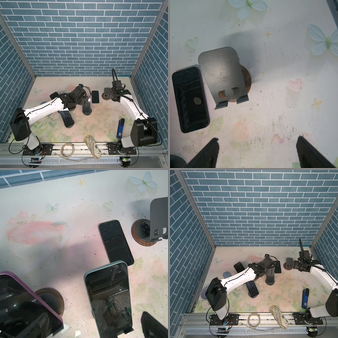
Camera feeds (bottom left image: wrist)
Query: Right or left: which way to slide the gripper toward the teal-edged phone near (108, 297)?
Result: right
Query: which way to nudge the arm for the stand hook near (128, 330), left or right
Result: right
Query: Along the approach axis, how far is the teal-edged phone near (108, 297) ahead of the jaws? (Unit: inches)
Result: 2.1
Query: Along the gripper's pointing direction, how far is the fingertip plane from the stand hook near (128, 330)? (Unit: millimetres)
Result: 51
